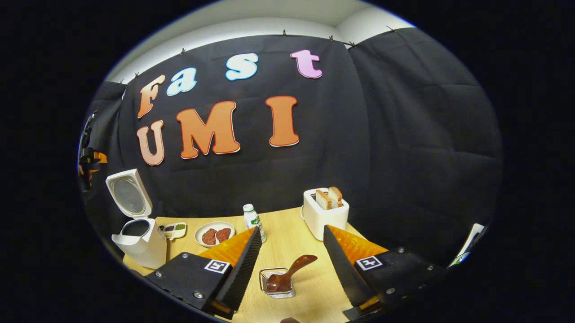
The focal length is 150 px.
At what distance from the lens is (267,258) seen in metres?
0.388

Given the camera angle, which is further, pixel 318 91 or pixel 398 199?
pixel 318 91

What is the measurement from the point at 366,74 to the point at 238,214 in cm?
132.3

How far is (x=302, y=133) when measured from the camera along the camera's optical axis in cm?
76.3

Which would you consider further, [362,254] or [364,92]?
[364,92]

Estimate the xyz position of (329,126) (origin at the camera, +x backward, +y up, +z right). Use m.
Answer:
(-0.795, 0.256, 0.239)

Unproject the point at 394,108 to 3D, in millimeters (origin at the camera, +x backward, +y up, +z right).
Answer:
(-580, 352, 586)

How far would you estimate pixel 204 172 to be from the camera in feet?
2.273

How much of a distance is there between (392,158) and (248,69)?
0.981 m

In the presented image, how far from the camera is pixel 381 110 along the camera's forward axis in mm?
665

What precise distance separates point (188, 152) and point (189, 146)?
0.042 m

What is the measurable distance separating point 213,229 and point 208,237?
6.8 cm

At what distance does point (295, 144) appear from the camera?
765 mm

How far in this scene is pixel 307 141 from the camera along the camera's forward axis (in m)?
0.778

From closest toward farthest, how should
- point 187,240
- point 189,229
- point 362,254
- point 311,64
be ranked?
1. point 362,254
2. point 187,240
3. point 189,229
4. point 311,64

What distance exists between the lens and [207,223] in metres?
0.573

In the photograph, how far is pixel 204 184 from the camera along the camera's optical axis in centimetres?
70.8

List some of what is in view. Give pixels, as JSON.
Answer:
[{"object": "wooden spoon", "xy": [285, 278]}]
